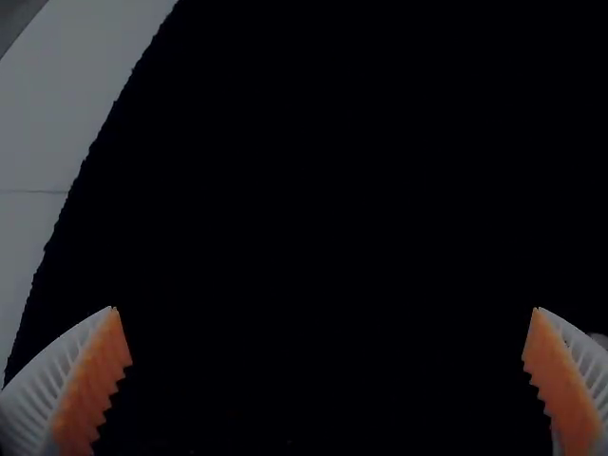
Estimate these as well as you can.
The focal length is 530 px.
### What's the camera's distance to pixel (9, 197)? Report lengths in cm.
29 centimeters

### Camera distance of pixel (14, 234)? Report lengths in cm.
28 centimeters

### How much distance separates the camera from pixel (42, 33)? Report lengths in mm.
413 millimeters

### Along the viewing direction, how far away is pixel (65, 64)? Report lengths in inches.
15 inches

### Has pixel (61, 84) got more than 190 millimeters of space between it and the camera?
yes

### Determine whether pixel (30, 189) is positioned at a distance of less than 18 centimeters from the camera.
no

